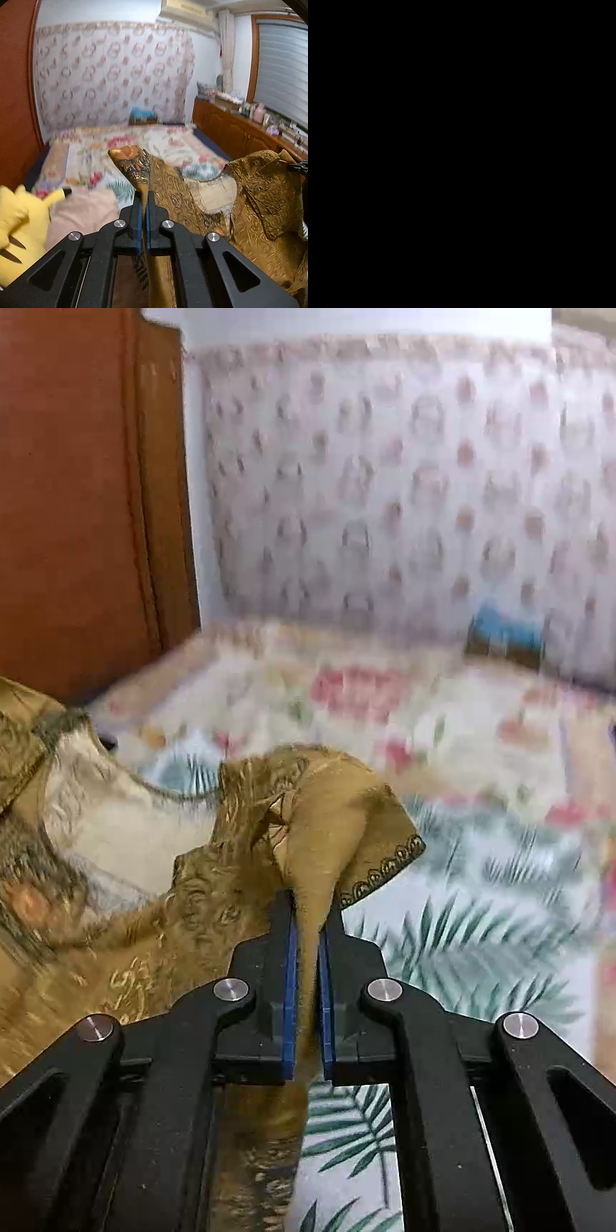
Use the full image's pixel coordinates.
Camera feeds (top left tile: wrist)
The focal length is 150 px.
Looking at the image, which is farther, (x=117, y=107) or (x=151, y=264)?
(x=117, y=107)

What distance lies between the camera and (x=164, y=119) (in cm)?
207.8

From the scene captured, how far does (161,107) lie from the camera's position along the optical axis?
1979 millimetres

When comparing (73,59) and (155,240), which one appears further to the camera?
(73,59)

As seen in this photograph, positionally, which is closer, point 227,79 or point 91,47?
point 91,47

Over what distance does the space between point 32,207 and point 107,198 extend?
0.311 m

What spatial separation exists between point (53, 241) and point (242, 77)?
2.305 meters

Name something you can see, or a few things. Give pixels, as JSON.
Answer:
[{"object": "brown patterned garment", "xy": [266, 190]}, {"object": "yellow plush toy", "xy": [15, 232]}]

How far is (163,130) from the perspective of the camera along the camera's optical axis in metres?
1.376

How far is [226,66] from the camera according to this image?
164.7 centimetres

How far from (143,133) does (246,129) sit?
110.3 centimetres

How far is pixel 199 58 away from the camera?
5.767ft

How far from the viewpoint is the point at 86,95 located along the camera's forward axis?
1.591 metres

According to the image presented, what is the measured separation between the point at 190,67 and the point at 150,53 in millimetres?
606

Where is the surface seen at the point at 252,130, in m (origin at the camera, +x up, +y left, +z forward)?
(0.254, -1.033, 1.279)

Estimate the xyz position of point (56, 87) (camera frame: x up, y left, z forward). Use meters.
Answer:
(0.849, 1.187, 1.391)

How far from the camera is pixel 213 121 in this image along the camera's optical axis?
1.799 meters

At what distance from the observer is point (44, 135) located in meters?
1.612
